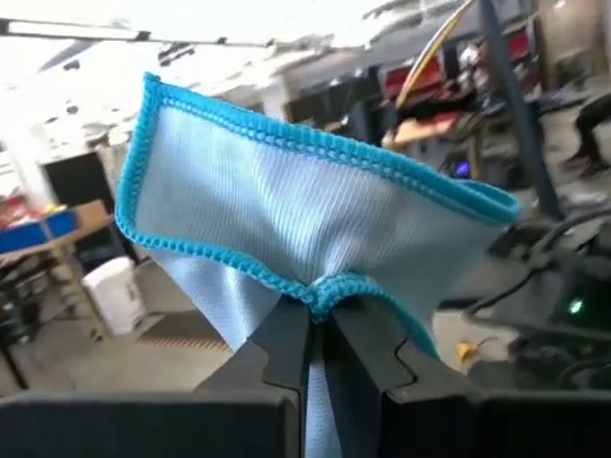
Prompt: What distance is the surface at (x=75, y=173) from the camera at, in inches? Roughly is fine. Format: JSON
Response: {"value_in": 174}

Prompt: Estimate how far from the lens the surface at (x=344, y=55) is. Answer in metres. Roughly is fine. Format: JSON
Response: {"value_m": 5.12}

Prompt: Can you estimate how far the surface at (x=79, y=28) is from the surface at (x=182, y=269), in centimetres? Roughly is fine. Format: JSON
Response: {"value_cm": 341}

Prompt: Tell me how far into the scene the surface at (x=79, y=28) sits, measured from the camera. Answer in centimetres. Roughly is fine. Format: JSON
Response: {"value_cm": 279}

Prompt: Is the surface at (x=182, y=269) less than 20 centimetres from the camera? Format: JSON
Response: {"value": true}

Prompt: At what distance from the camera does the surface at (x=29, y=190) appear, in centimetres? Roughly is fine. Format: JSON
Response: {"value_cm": 444}

